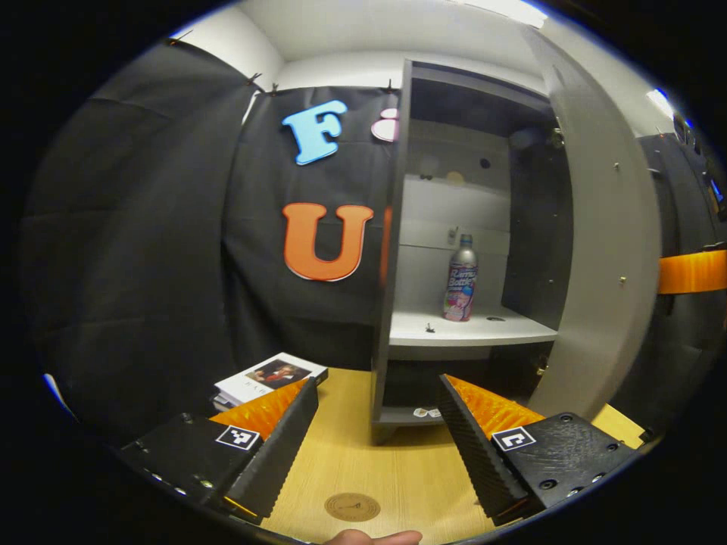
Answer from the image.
**Of the two, point (269, 413) and point (215, 263), which one is farther back?**
Point (215, 263)

**Distance of point (219, 213) from camera < 1000 mm?**
Yes

**Point (337, 172) is how far from the camera?**
799 mm

**From this vantage point, how far off is point (381, 415)?**
378 mm

**Depth to point (233, 424), please.**
78 mm

**Estimate, in the real 3D scene, the distance from point (233, 424) to point (219, 213).**
855 mm

**How far is point (215, 263) to point (381, 415)?**
734 mm

